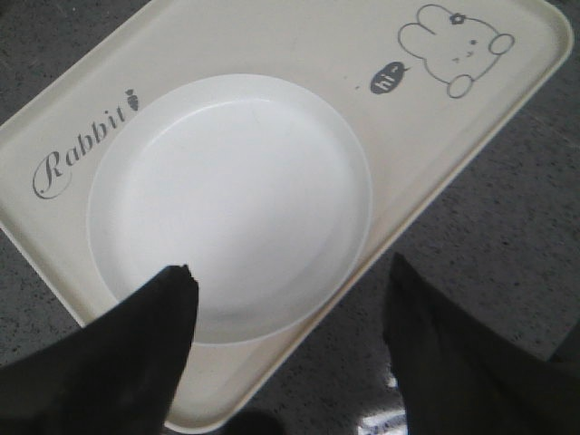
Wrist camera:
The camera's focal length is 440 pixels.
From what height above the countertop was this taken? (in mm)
The camera is 285 mm above the countertop.
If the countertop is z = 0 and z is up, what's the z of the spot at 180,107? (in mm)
The spot at 180,107 is 15 mm above the countertop.
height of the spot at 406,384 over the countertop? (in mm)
Relative to the countertop, the height of the spot at 406,384 is 170 mm.
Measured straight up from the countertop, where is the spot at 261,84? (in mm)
Measured up from the countertop, the spot at 261,84 is at 19 mm.
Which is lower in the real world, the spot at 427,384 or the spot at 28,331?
The one that's lower is the spot at 28,331.
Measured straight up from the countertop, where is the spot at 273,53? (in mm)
Measured up from the countertop, the spot at 273,53 is at 0 mm.
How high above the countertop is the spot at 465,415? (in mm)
Measured up from the countertop, the spot at 465,415 is at 195 mm.
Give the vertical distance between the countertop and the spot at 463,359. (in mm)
Relative to the countertop, the height of the spot at 463,359 is 198 mm.
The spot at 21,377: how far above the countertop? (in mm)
Relative to the countertop, the height of the spot at 21,377 is 217 mm.
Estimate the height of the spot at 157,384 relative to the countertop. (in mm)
Measured up from the countertop, the spot at 157,384 is at 187 mm.
